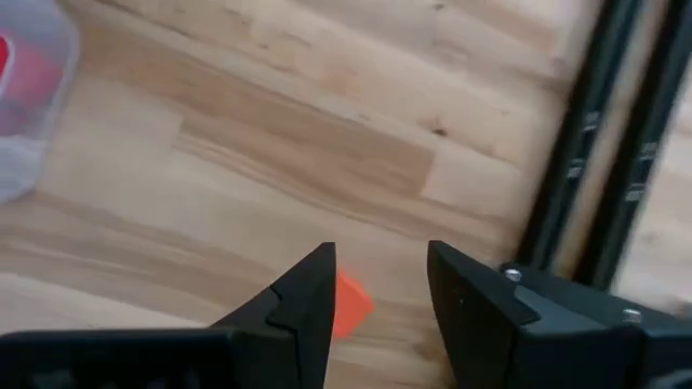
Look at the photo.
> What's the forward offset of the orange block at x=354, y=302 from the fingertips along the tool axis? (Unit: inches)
About 3.5 in
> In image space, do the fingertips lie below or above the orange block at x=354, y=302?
Above
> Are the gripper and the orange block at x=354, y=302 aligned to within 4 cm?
No
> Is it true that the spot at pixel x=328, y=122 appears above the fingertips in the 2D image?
Yes
